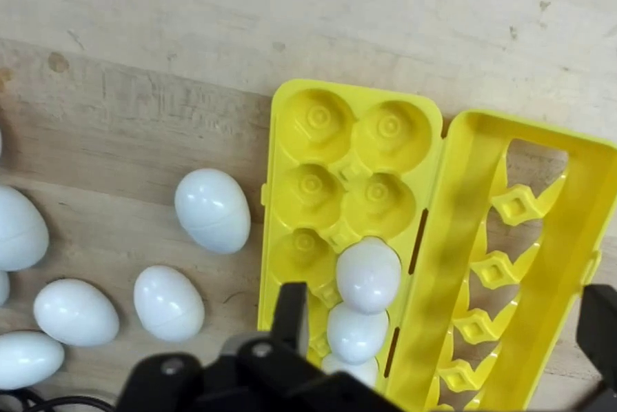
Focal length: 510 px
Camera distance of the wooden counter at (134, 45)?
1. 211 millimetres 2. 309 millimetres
2
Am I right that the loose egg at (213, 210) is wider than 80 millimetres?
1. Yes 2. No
2
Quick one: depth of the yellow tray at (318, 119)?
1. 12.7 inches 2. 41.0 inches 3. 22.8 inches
1
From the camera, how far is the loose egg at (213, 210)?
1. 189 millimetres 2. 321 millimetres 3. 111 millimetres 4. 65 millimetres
2
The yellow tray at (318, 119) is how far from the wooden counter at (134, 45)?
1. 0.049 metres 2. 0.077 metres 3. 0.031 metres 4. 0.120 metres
4
